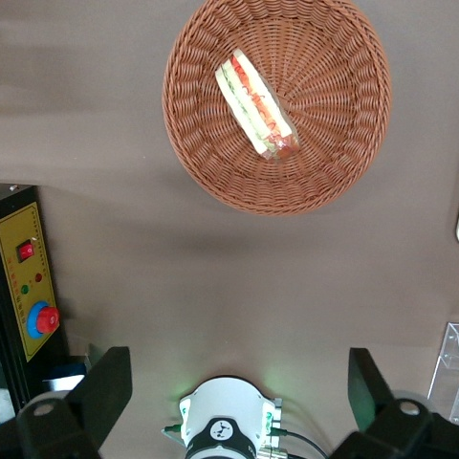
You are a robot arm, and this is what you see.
What's the horizontal offset of the round reddish-brown wicker basket at x=335, y=143 from the tool tip in this view?
A: 108 mm to the right
B: 108 mm to the left
Answer:
A
What is the depth value of the sandwich at x=256, y=106?
A: 150 mm
B: 436 mm
C: 88 mm
D: 255 mm
Answer:
B
Compute the distance along the gripper's forward axis from the finger tips to the round reddish-brown wicker basket at x=335, y=143.
A: 128 mm
B: 703 mm
C: 399 mm
D: 226 mm
Answer:
C
